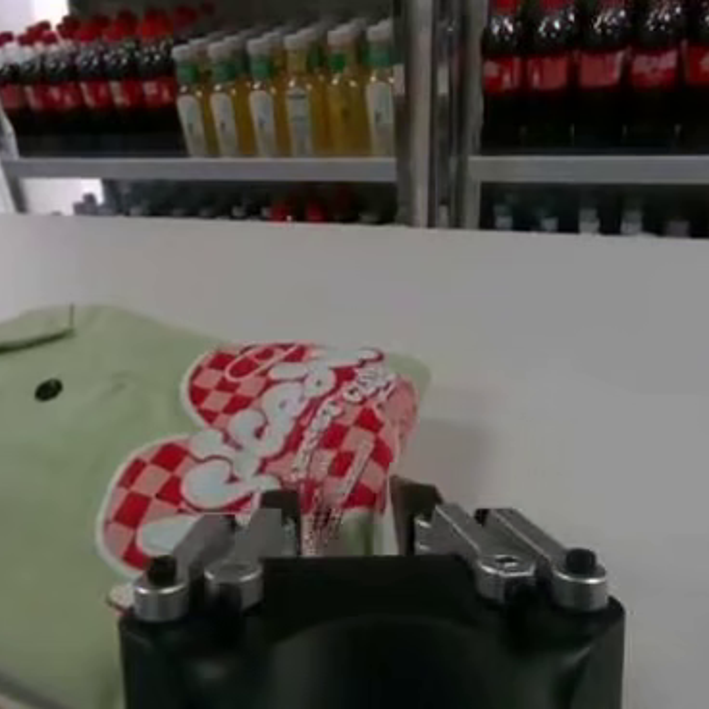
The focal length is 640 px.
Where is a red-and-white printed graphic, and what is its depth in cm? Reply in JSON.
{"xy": [303, 409], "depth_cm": 26.0}
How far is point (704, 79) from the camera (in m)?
0.878
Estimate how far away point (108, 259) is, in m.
0.571
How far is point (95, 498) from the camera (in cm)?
25.5
